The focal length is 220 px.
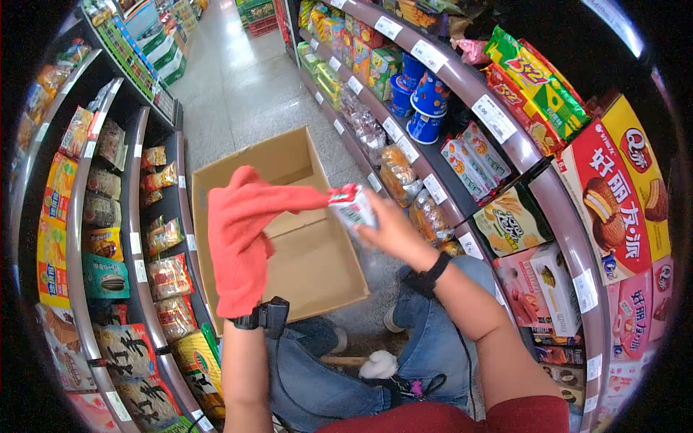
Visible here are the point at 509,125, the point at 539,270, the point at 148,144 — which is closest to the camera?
the point at 509,125

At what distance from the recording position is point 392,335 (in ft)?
2.41

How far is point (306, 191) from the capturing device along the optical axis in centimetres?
45.5

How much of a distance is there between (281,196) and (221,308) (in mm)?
219

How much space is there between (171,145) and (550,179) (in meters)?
1.54

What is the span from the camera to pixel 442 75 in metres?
0.31

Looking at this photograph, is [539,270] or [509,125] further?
[539,270]

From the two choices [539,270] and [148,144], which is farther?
[148,144]

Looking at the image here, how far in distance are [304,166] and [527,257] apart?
27.93 inches

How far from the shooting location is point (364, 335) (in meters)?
0.74

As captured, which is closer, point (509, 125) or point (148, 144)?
point (509, 125)

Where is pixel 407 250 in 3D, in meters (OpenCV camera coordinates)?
(0.100, 0.069, 0.347)

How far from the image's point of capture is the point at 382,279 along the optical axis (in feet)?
2.73

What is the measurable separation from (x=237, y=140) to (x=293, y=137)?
0.61 meters

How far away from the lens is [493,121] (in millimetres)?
271

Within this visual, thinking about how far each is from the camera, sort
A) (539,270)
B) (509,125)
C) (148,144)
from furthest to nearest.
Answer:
1. (148,144)
2. (539,270)
3. (509,125)

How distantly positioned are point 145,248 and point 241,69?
1.42 m

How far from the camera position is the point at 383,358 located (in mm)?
438

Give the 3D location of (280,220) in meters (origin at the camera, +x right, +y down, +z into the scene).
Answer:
(-0.274, 0.050, 0.908)

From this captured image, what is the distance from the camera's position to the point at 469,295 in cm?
27.9

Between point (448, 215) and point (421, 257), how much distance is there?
27.6cm

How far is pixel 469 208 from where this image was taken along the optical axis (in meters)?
0.51

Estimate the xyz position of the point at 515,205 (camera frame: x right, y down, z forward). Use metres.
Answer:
(0.326, -0.004, 0.334)
